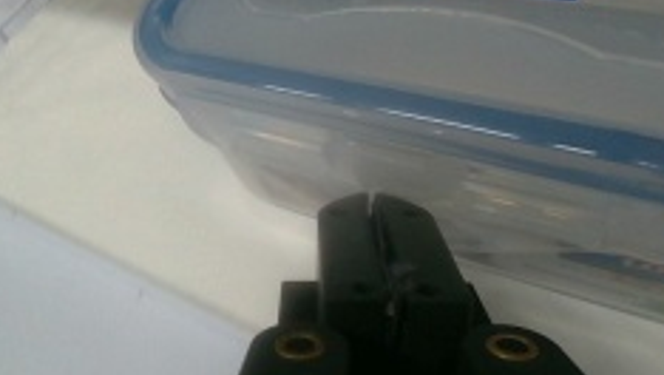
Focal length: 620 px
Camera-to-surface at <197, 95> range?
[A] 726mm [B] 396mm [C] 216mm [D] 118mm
[D]
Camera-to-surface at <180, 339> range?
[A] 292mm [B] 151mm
[B]
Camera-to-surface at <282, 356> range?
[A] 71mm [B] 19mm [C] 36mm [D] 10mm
[A]
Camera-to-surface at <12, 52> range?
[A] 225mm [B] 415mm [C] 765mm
[A]
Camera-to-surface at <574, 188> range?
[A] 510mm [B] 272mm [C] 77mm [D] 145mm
[C]
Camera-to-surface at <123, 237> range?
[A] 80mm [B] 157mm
[B]
